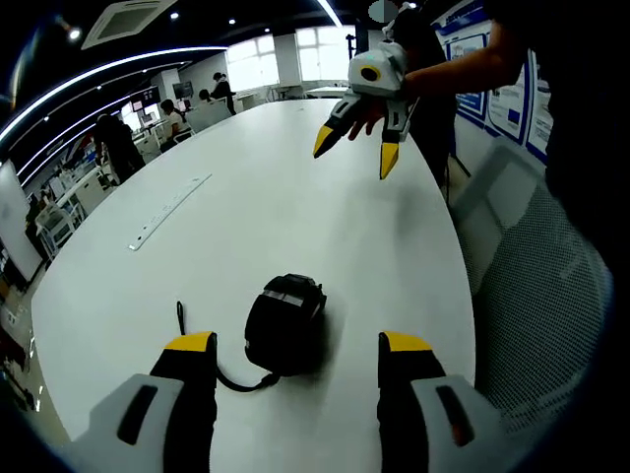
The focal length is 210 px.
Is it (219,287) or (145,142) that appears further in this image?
(145,142)

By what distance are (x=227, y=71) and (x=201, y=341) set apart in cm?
735.0

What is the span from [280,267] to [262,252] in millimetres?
39

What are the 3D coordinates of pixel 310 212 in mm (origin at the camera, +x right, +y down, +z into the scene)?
(5, -45, 347)

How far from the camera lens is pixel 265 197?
15.47 inches

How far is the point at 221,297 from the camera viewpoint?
0.788ft

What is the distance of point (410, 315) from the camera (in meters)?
0.203

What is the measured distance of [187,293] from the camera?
24.5 centimetres

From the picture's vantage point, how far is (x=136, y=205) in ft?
1.507

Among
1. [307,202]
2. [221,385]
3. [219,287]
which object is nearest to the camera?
[221,385]

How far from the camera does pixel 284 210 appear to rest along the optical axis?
358 mm

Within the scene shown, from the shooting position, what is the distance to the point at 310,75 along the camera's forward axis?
4492mm

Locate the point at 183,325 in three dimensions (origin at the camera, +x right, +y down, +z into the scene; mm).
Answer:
(-153, 107, 209)

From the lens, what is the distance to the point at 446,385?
0.050 m

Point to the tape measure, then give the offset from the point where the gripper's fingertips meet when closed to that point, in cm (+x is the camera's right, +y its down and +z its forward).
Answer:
[286,324], offset (-1.8, 0.0, 2.0)

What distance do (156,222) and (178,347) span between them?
0.418 m

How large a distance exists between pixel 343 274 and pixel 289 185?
0.779 feet

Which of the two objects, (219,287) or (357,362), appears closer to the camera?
(357,362)
